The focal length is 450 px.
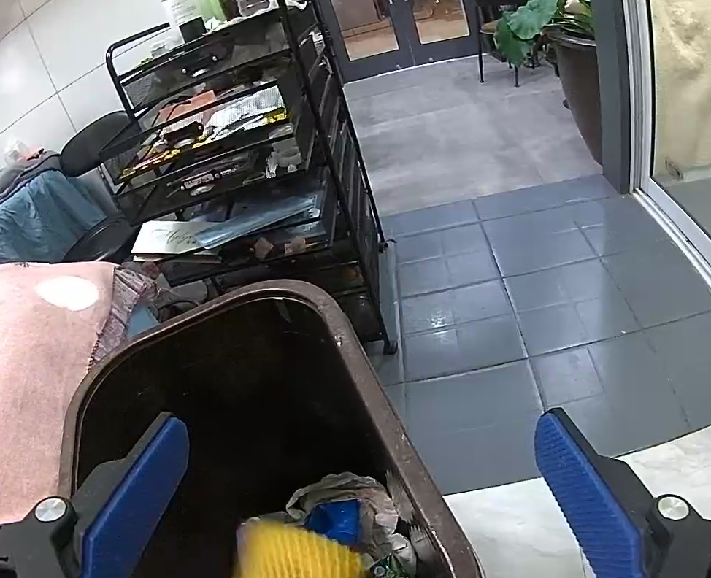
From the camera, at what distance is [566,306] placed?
107.7 centimetres

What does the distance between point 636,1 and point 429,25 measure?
3.238 m

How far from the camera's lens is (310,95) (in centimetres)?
69.9

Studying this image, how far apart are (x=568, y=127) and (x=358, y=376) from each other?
2329 millimetres

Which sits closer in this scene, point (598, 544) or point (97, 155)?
point (598, 544)

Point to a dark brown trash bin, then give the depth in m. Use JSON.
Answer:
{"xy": [83, 392], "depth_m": 0.279}

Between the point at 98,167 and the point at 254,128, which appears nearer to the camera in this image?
the point at 254,128

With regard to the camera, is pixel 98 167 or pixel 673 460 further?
pixel 98 167

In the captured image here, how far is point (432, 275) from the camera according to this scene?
133.6 cm

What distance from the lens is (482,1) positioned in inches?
118.63

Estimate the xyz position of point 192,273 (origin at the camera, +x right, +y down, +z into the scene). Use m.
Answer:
(-0.285, -0.028, 0.750)

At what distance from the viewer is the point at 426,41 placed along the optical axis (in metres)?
3.742

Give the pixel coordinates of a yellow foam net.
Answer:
[295, 574]

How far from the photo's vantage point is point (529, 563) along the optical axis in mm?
581

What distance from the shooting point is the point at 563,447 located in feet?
0.307

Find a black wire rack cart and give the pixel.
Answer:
[236,136]

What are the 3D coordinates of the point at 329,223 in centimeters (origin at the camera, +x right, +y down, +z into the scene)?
(-4.3, -10.9, 74.3)

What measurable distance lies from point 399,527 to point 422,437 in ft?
1.793

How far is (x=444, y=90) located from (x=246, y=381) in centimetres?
318.3

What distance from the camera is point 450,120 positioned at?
99.08 inches
